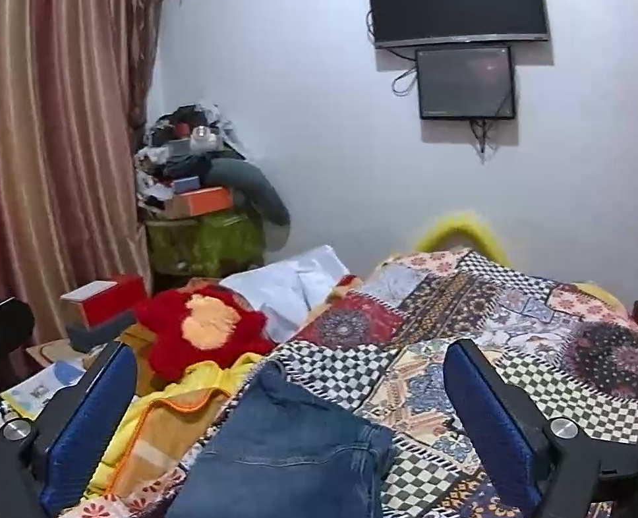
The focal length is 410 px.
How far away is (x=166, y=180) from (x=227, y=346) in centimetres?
133.0

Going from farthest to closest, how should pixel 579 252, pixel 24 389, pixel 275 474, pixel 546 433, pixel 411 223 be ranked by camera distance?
pixel 411 223 > pixel 579 252 > pixel 24 389 > pixel 275 474 > pixel 546 433

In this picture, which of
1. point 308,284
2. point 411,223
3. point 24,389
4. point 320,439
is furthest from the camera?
point 411,223

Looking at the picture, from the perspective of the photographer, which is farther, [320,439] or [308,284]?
[308,284]

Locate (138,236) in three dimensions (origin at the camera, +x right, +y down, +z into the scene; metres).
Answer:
(-0.898, -0.101, 1.879)

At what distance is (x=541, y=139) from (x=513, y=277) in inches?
32.33

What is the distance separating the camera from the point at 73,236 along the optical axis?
1.653 metres

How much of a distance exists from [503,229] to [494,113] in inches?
19.39

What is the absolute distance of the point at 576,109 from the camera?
4.256 feet

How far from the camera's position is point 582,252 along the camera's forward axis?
146.5cm

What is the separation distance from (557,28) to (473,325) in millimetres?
1277

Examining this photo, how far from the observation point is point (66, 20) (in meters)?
1.481

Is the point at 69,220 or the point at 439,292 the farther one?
the point at 69,220

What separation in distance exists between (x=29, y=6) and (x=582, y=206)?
262.4 cm

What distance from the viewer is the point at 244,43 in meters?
1.880

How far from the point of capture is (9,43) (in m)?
1.225

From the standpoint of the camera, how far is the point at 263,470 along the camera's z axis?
428 mm

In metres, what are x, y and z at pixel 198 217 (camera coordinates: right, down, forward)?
(-0.536, -0.183, 1.741)

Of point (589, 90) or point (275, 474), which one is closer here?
point (275, 474)

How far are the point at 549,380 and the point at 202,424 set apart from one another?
537 mm

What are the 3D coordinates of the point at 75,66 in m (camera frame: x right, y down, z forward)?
(-1.194, -0.934, 1.571)

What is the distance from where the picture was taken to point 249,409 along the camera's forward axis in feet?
1.740

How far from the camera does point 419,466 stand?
46.0 cm
